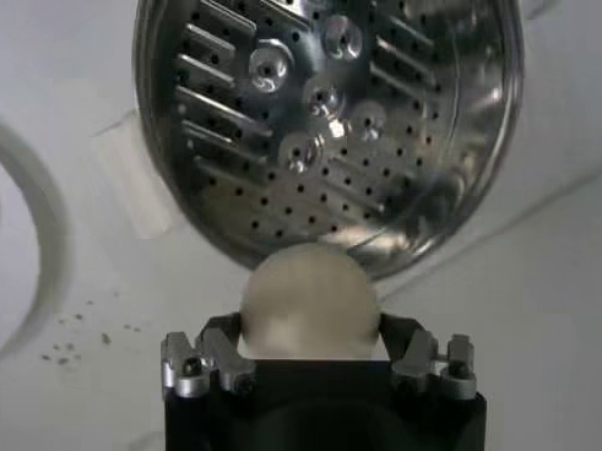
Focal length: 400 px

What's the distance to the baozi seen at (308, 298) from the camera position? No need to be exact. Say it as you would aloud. twenty-two centimetres
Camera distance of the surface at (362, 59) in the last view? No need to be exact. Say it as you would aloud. thirty-five centimetres
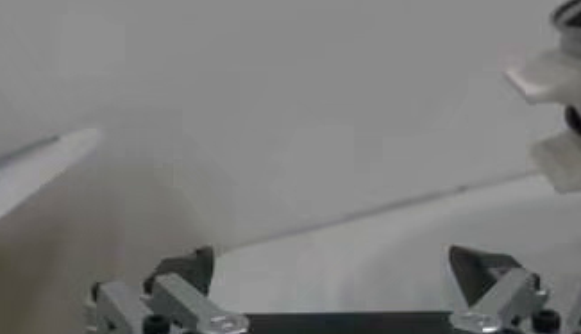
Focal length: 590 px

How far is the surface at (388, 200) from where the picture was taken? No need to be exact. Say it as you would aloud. seventy-three centimetres
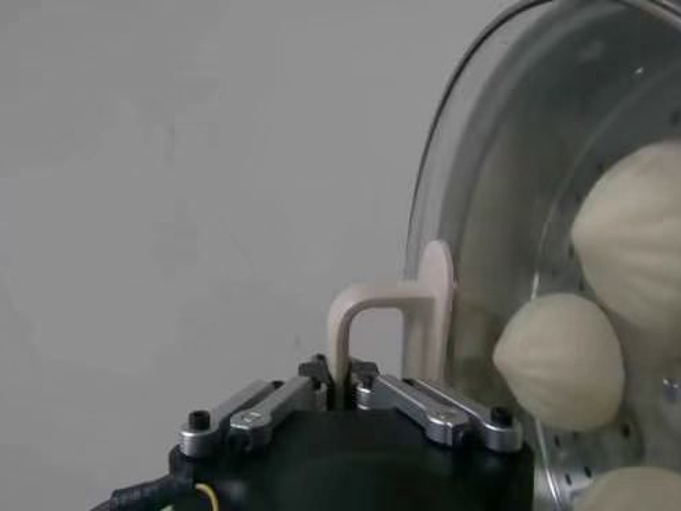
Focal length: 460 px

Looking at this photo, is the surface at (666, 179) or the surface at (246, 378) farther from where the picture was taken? the surface at (246, 378)
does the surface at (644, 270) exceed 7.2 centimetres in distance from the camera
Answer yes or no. yes
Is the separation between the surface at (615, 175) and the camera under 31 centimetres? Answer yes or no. yes
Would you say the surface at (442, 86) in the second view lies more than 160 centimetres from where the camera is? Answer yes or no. no
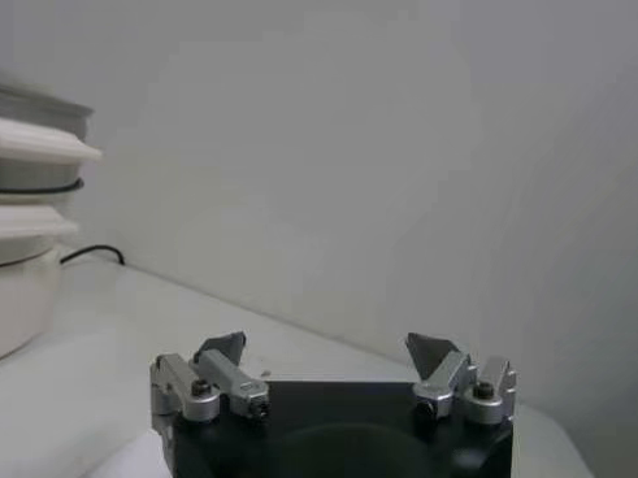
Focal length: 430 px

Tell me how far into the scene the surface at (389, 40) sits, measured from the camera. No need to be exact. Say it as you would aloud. fifty-two centimetres
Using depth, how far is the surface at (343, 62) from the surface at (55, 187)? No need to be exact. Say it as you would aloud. thirty-six centimetres
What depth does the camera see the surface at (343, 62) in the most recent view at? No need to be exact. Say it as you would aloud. fifty-three centimetres
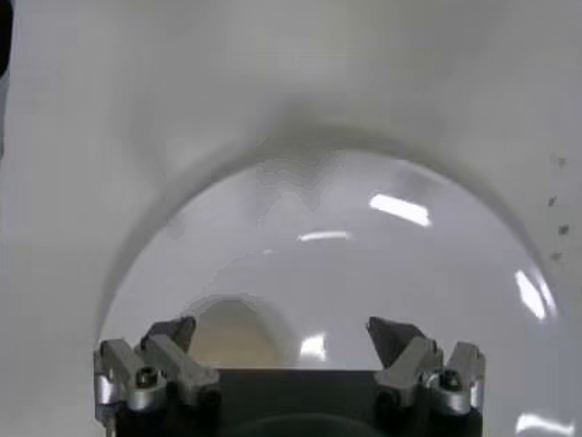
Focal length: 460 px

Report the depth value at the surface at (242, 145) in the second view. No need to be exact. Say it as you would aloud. seventy-three centimetres
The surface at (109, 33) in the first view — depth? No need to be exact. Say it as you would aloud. forty-one centimetres
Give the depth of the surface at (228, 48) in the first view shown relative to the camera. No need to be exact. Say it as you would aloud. thirty-two centimetres
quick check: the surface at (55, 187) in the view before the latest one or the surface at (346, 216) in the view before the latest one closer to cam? the surface at (55, 187) in the view before the latest one
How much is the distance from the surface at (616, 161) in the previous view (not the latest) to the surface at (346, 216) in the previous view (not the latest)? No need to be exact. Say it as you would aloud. thirty-one centimetres
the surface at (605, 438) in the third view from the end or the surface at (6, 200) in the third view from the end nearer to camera the surface at (605, 438) in the third view from the end
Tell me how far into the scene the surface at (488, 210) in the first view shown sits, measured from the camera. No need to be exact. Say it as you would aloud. sixty-one centimetres
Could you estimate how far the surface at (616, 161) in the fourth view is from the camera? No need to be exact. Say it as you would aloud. forty-seven centimetres
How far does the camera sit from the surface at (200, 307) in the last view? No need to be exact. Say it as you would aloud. thirty-one centimetres
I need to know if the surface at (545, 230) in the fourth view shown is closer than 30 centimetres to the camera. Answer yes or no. no
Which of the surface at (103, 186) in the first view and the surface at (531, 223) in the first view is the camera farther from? the surface at (531, 223) in the first view
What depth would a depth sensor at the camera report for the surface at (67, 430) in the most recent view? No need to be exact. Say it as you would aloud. thirty centimetres
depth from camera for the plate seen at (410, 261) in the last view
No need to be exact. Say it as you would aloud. thirty-three centimetres
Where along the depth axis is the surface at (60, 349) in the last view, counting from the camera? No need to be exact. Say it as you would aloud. thirty centimetres
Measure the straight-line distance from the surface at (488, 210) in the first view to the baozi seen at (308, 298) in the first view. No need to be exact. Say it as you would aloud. forty-nine centimetres
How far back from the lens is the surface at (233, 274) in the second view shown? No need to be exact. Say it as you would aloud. sixty-nine centimetres
